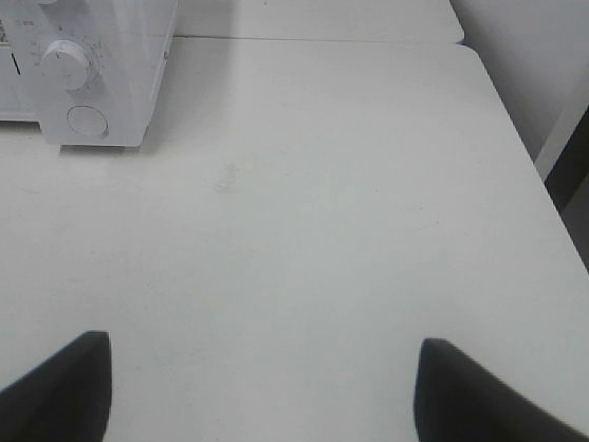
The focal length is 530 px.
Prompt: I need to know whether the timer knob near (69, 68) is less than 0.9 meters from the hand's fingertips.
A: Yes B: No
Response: A

